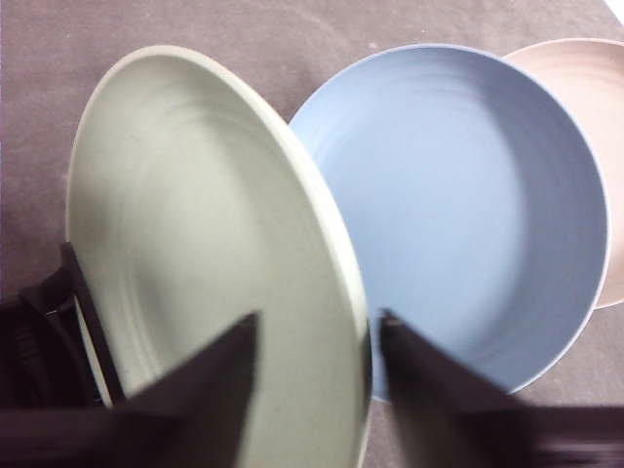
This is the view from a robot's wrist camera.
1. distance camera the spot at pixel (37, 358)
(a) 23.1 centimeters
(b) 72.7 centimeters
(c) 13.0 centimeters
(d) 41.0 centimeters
(a)
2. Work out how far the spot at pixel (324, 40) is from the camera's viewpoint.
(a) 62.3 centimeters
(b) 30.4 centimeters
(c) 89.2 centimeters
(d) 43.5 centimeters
(d)
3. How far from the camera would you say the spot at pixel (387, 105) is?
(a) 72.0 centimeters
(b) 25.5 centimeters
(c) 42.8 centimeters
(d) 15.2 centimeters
(b)
